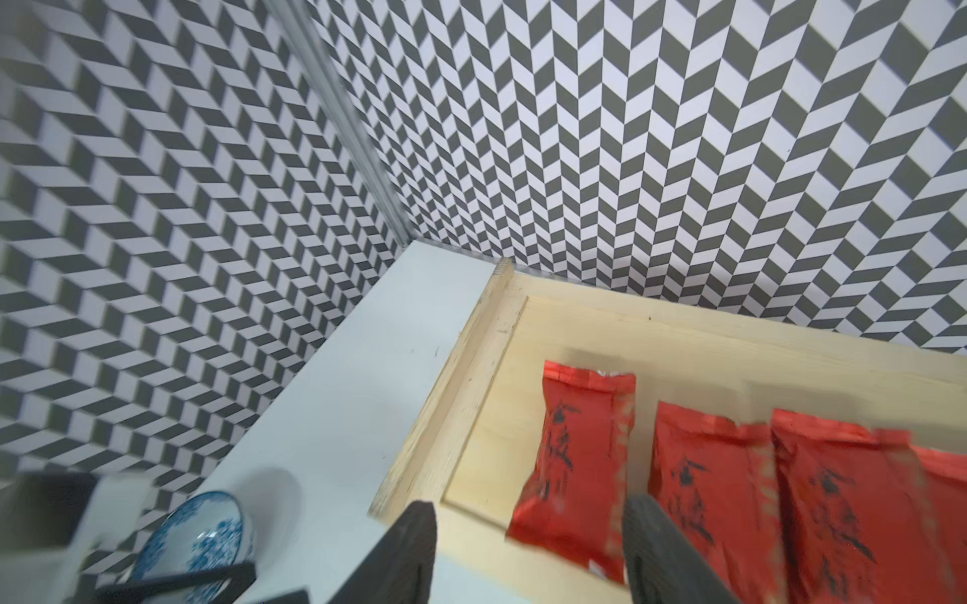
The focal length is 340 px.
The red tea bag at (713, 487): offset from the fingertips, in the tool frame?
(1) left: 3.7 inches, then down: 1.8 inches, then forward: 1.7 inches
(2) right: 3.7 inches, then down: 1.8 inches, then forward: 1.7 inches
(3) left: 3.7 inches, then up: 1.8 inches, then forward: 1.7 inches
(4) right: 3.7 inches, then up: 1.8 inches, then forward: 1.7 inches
2
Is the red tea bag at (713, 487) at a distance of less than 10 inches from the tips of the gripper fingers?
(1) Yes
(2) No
1
